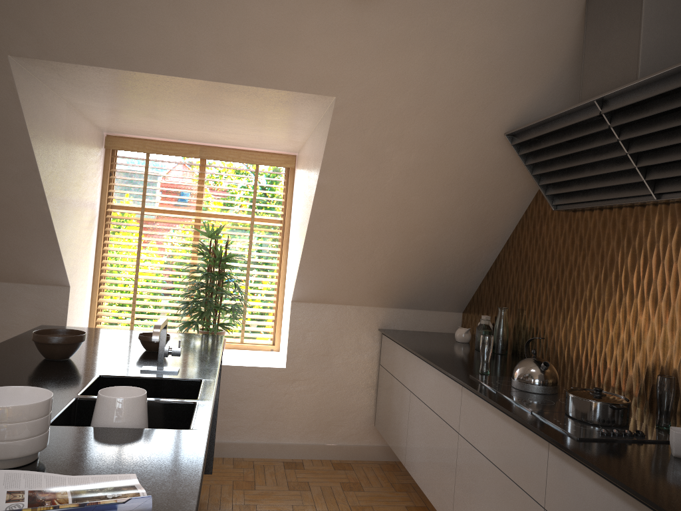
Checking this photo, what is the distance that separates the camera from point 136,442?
156cm

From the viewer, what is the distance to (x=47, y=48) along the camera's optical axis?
8.36 ft

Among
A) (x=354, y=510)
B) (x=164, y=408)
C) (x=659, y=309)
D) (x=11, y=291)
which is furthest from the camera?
(x=11, y=291)

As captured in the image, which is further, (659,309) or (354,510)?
(354,510)

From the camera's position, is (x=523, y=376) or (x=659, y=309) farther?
(x=523, y=376)

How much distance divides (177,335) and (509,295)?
6.47 ft

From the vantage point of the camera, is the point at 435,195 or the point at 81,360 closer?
the point at 81,360

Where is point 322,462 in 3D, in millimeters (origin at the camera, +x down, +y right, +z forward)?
(1595, -121, 4059)

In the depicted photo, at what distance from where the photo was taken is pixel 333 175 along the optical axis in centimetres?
320

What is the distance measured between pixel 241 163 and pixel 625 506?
3.75 metres

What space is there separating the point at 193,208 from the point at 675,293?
345cm

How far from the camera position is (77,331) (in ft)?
8.45

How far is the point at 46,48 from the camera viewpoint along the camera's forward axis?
8.36 feet

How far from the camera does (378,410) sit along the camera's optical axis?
13.4 ft

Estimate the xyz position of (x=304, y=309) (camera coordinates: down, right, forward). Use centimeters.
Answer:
(55, -25, 412)

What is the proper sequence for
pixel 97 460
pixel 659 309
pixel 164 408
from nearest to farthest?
pixel 97 460 → pixel 164 408 → pixel 659 309

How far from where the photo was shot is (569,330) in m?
2.93

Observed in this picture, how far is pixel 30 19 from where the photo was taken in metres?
2.44

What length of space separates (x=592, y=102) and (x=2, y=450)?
2222mm

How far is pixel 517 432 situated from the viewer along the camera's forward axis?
213cm

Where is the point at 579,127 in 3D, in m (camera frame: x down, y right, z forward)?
(-0.43, 1.01, 2.49)

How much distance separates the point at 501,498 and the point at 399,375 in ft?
4.83

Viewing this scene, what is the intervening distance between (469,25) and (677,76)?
94 centimetres
